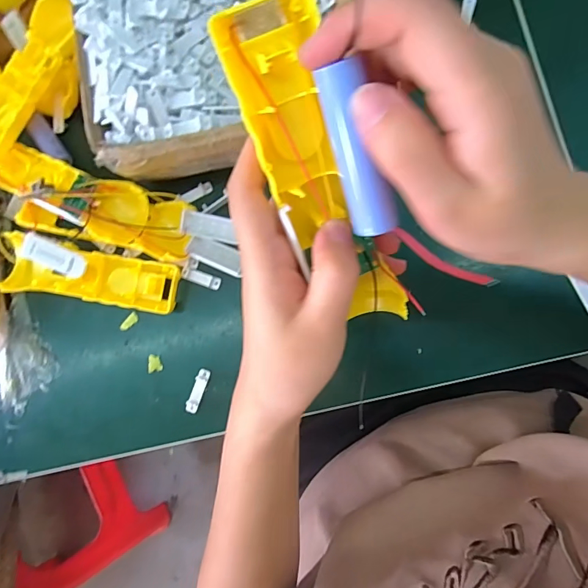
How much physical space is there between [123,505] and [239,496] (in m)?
0.951

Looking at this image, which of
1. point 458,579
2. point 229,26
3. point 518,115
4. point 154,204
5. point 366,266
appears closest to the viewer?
point 518,115

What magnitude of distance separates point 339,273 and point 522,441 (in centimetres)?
23.5

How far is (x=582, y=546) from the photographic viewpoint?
0.219 meters

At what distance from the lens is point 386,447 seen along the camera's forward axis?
15.22 inches

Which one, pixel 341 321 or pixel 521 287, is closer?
pixel 341 321

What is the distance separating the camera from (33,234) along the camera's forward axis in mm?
362

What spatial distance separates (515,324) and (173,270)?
0.952 feet

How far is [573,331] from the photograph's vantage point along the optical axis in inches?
12.81

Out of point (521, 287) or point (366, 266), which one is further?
point (521, 287)

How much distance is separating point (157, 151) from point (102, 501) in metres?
0.954

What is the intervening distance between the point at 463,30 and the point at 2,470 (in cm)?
48.0

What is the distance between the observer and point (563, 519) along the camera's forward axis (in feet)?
0.800

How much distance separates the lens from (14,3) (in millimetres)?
398

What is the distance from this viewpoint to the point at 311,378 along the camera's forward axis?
0.203 m

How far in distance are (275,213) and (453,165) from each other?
0.081 metres

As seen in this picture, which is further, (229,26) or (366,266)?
(366,266)

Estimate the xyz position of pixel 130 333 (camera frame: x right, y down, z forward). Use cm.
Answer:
(-14.8, 3.6, 38.4)

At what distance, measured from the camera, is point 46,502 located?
1189 mm

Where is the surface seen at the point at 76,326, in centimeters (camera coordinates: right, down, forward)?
(-20.1, 3.0, 39.1)

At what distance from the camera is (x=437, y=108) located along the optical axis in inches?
5.35

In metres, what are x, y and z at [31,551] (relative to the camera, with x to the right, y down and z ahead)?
(-0.730, 0.715, 1.177)

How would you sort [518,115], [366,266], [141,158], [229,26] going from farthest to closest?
[141,158] > [366,266] > [229,26] > [518,115]
